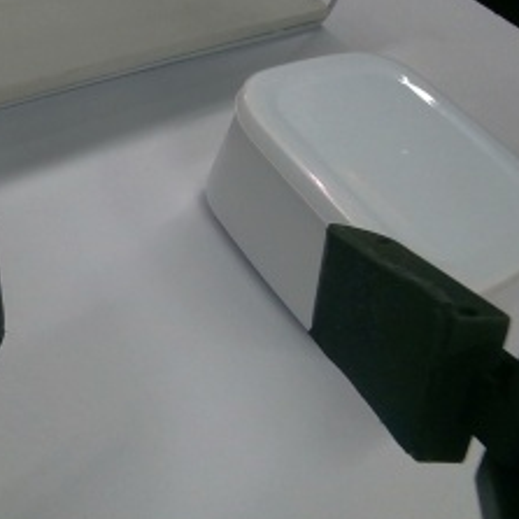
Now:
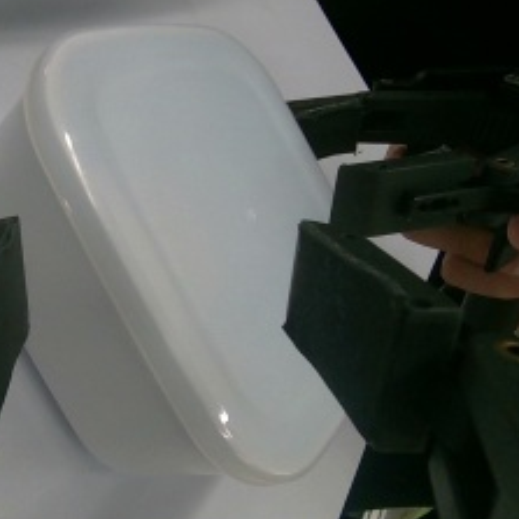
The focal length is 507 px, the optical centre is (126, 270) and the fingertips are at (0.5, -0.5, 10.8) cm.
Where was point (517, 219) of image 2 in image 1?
out of view
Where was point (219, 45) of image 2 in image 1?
[367, 59]
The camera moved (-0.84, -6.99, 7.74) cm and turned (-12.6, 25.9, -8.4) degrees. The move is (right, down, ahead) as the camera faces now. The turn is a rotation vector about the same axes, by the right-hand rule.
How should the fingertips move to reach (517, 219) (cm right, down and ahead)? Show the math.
In image 1: out of view, so can't triangulate
Depth by eye ≈ 16.6 cm
Right of the camera ≈ 13.0 cm
Down from the camera ≈ -1.7 cm
Offset = (right, down, depth) - fingertips = (13.0, -1.7, 16.6) - (0.5, -0.5, 10.8) = (12.5, -1.2, 5.8) cm
Between the fingers? no
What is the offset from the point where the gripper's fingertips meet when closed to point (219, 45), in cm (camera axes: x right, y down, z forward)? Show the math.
In image 1: (367, 59)
Lens distortion: small
Without the rotation = (367, 59) rotated by (12.6, -25.9, 8.4) degrees = (169, -30)
Parallax in y = -30 - 45 = -75 px
Pixels from centre = -30 - 270 = -300 px
Depth = (focal length * move down - pixels from centre * move ahead) / parallax = (507 * (-6.99) - (-300) * 7.74) / (-75) = (-3543.93 - (-2322)) / (-75) = -1221.93 / (-75) = 16.3 cm
Right of the camera = (x - centre x) * depth / focal length = (219 - 126) * 16.3 / 507 = 3.0 cm
Down from the camera = (y - centre y) * depth / focal length = (45 - 270) * 16.3 / 507 = -7.2 cm
Offset = (right, down, depth) - fingertips = (3.0, -7.2, 16.3) - (0.5, -0.5, 10.8) = (2.5, -6.7, 5.5) cm
Between the fingers? no
